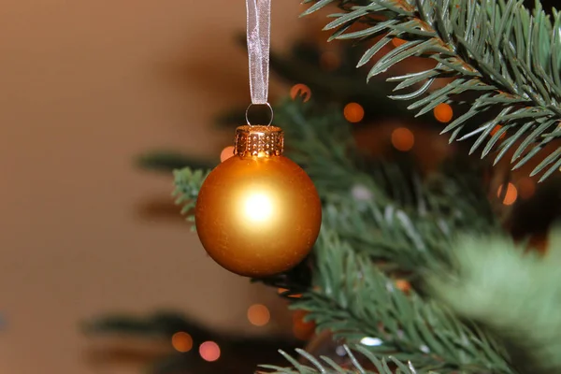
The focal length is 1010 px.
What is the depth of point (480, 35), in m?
0.218
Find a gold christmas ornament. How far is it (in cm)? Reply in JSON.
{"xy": [258, 208], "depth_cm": 25.3}
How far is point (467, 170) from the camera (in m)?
0.354
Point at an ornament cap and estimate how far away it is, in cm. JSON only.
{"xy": [259, 141], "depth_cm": 25.9}
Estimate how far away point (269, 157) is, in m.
0.260
